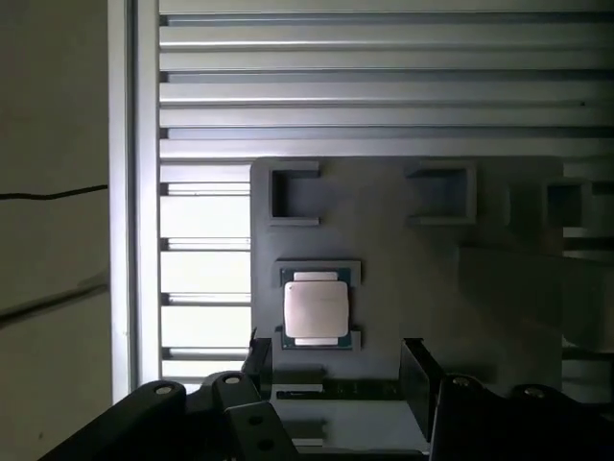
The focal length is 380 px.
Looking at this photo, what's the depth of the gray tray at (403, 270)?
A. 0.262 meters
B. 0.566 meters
A. 0.262 meters
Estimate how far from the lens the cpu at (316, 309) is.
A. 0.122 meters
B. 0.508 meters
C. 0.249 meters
C. 0.249 meters
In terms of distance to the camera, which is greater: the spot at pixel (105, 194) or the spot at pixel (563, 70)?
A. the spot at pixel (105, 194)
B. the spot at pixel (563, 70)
A. the spot at pixel (105, 194)
